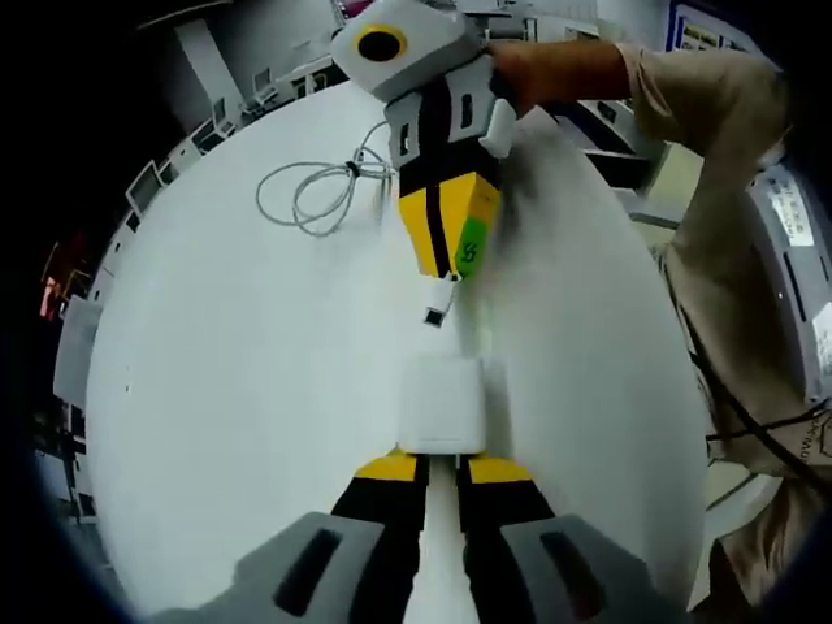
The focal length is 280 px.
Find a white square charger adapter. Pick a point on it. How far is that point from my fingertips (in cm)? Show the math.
Where the fingertips would meet: pixel (431, 426), depth ≈ 12.4 cm
White square charger adapter: pixel (443, 397), depth ≈ 9.9 cm
Forward = object depth − fingertip depth = 9.9 − 12.4 = -2.5 cm
Right of the fingertips ≈ 0.5 cm
Down from the fingertips ≈ -2.2 cm
Distance = √(forward² + right² + down²) = √((-2.5)² + 0.5² + (-2.2)²) = 3.4 cm
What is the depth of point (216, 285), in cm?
20.9
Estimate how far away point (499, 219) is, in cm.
18.4
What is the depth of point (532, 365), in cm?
14.0
